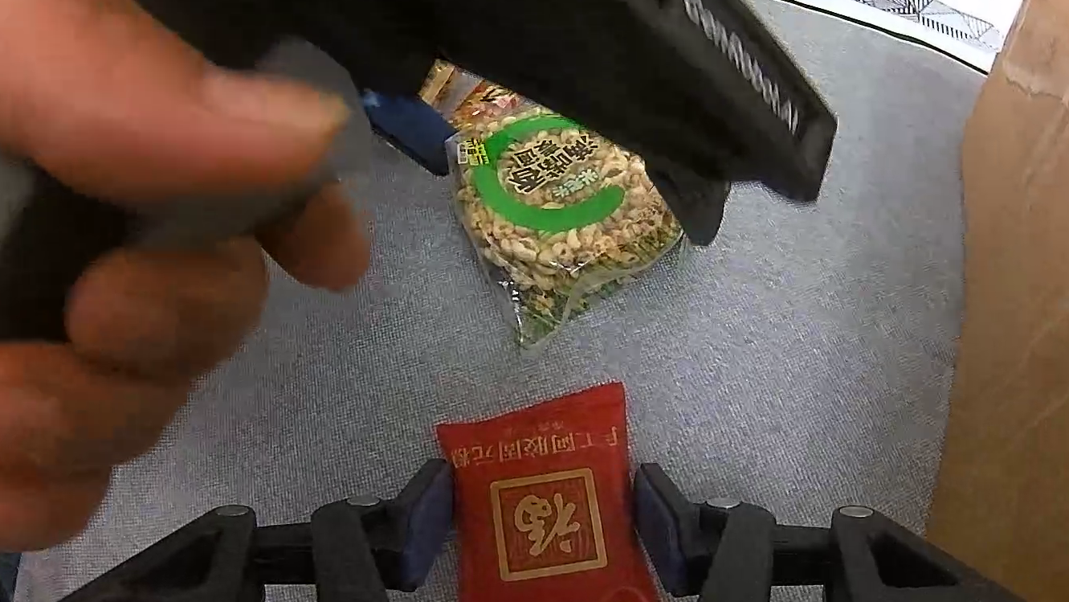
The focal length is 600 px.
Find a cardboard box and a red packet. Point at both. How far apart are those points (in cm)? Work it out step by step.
Cardboard box: pixel (1047, 222), depth ≈ 12.5 cm
Red packet: pixel (552, 563), depth ≈ 11.8 cm
Difference in the image plane ≈ 16.4 cm
Depth difference = 12.5 − 11.8 = 0.7 cm
Total distance = √(difference in the image plane² + depth difference²) = √(16.4² + 0.7²) = 16.4 cm
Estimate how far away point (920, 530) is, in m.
0.142
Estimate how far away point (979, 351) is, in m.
0.156
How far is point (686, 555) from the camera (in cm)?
9.0
